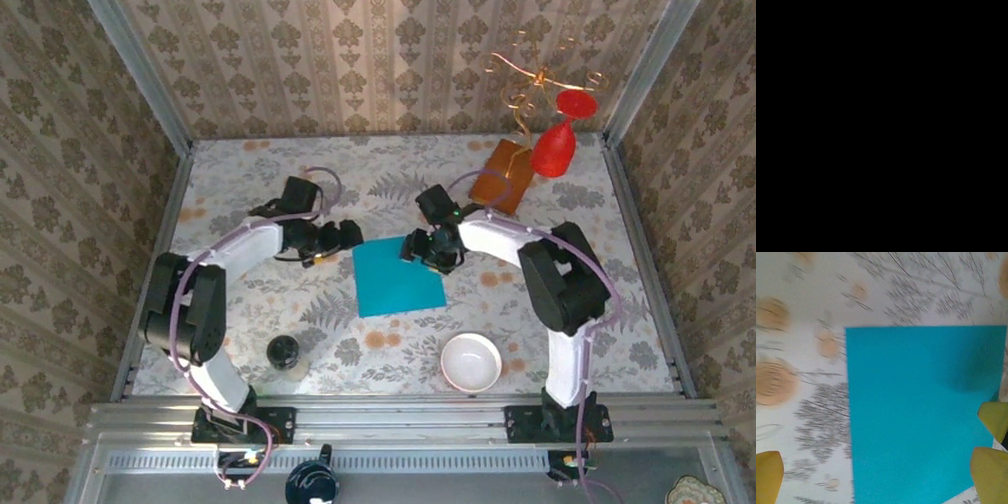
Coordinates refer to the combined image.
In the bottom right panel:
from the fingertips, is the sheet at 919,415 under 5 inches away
Yes
